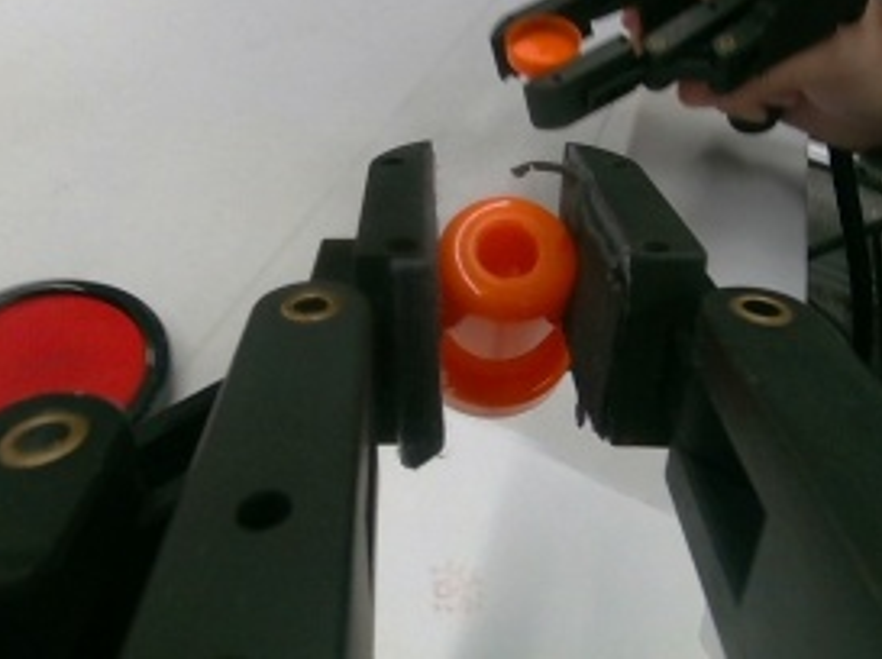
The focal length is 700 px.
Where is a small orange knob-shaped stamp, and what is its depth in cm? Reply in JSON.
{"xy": [508, 256], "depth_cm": 9.9}
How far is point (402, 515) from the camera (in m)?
0.20
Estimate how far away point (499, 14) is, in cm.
41.9
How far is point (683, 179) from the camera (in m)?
0.34
